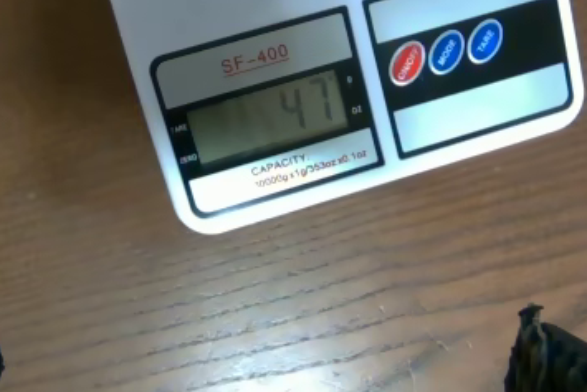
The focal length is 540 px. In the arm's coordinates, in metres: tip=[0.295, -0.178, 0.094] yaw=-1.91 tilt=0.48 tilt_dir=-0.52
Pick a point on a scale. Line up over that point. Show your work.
Scale: pixel (346, 22)
Going straight down, the gripper lands at: (227, 261)
Error right in the picture ≈ 0.037 m
Error up in the picture ≈ 0.082 m
Picture right, in the arm's axes = (cos(yaw), sin(yaw)) = (cos(-1.91), sin(-1.91)) = (-0.333, -0.943)
Picture up, in the arm's axes = (-sin(yaw), cos(yaw)) = (0.943, -0.333)
Move = error right · picture right + error up · picture up = 0.037 · (-0.333, -0.943) + 0.082 · (0.943, -0.333) = (0.065, -0.062) m
Target = tip + move = (0.295, -0.178) + (0.065, -0.062) = (0.360, -0.240) m
Length of the move = √(0.065² + (-0.062)²) = 0.090 m
Lined up to begin with (within 0.02 m)? 0.090 ≥ 0.02, so no
